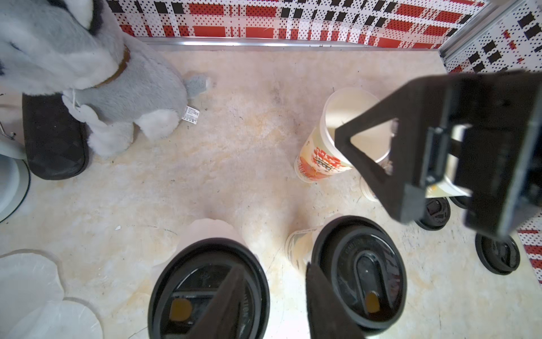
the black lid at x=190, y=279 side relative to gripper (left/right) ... Left
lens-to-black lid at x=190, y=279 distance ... 13 centimetres
